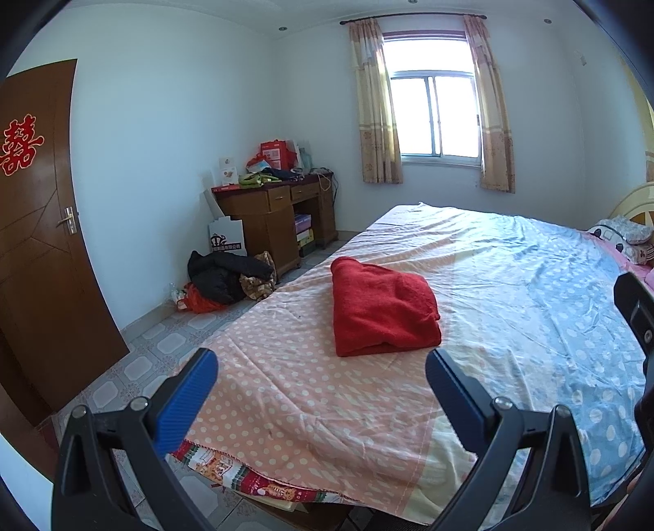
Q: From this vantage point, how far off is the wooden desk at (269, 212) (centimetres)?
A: 175.5 cm
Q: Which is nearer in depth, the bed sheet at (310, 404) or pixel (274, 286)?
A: The bed sheet at (310, 404)
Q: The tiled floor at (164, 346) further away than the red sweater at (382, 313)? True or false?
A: True
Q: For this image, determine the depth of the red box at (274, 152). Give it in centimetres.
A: 215.7 cm
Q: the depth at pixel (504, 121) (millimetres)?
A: 1405 mm
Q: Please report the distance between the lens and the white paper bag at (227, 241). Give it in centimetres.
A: 189.7 cm
